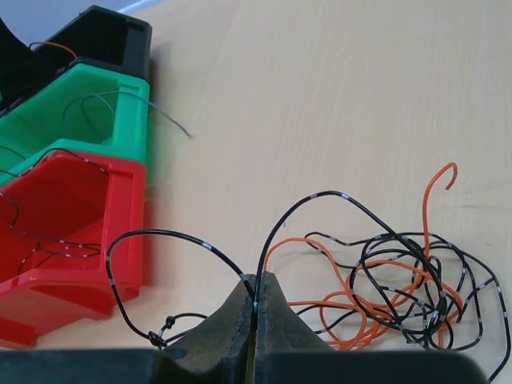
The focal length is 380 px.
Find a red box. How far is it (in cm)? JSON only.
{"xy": [69, 201], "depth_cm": 33.7}
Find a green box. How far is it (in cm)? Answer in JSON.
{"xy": [37, 127], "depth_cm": 41.1}
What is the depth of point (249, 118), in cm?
33.7
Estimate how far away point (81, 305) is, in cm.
27.6
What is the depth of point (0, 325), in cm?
29.5
